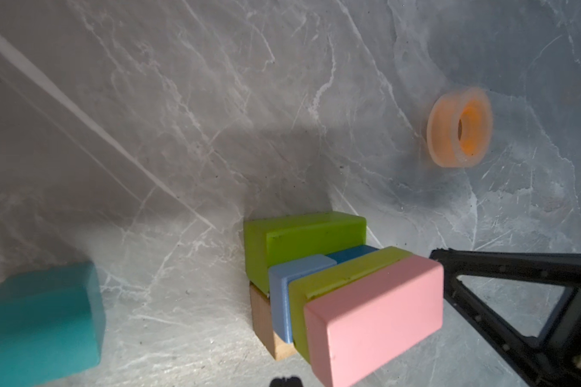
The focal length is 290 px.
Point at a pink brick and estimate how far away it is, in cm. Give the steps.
Location: (381, 313)
Edge pixels: (359, 279), (395, 356)
Size in the image = √((395 - 359)² + (356 - 279)²) = 85 px
Physical size ≈ 3.2 cm
Depth = focal length · physical size / size in the image = 290 · 3.2 / 85 = 10.9 cm
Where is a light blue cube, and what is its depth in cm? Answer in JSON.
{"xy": [286, 272], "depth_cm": 12.7}
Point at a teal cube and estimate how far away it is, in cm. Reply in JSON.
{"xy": [38, 321], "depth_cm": 9.7}
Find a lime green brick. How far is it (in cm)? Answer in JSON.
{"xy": [280, 239], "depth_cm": 13.5}
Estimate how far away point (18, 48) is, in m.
0.105
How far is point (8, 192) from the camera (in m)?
0.110
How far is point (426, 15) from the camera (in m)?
0.195
